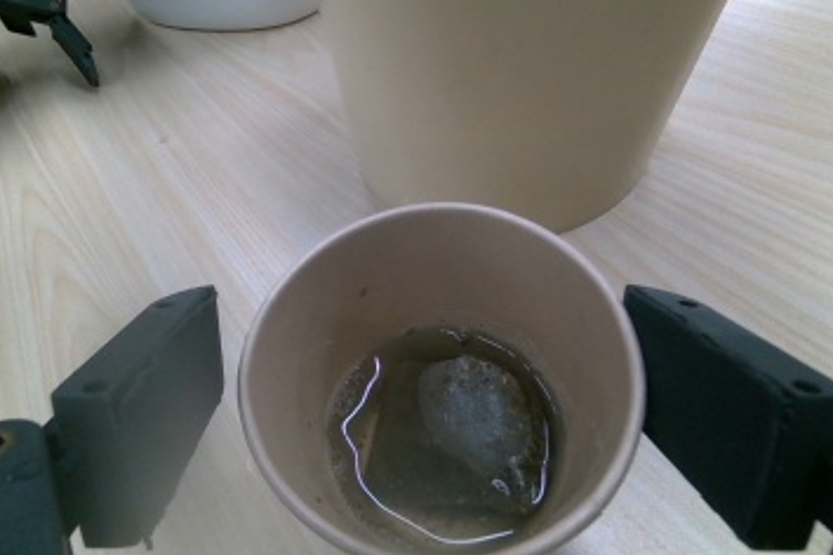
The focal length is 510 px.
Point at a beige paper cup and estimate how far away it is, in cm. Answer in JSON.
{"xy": [511, 95], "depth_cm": 15.2}
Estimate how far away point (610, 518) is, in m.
0.147
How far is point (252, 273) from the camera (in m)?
0.222
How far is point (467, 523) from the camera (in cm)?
11.2
